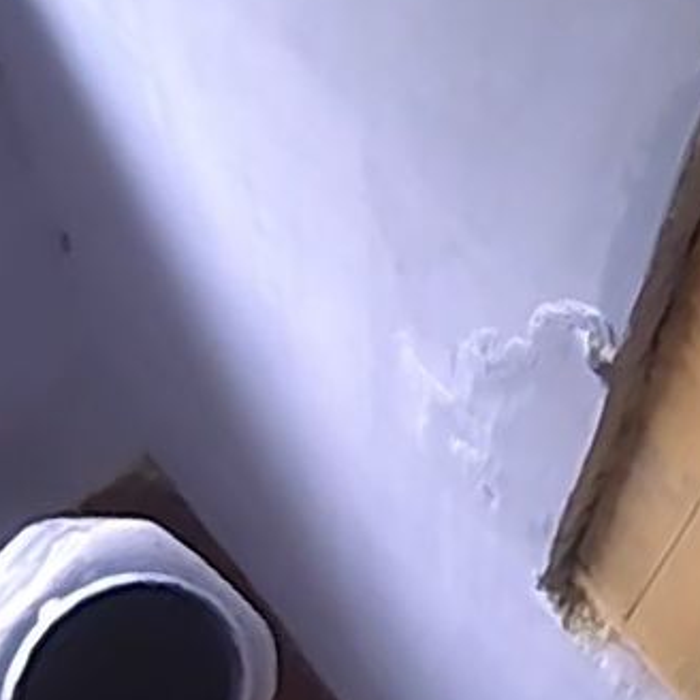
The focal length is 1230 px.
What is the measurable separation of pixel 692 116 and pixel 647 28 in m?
0.03

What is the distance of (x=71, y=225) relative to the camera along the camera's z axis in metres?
1.85

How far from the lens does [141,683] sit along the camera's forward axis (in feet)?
1.62

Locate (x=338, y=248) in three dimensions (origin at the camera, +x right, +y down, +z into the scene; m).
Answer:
(-0.007, -0.064, 0.772)

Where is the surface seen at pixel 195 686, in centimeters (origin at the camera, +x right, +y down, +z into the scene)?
(-5.6, 12.4, 50.0)

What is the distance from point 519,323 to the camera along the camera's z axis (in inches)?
23.04

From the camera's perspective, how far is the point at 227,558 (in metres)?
2.19

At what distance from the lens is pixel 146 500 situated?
2261 millimetres

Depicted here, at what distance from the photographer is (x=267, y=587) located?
212.7cm

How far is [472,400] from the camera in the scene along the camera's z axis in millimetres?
701

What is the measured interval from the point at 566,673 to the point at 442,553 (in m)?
0.13

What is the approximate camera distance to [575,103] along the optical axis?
420 mm

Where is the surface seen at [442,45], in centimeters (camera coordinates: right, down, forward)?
(3.7, -12.1, 48.0)

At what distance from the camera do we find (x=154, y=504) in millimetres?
2289
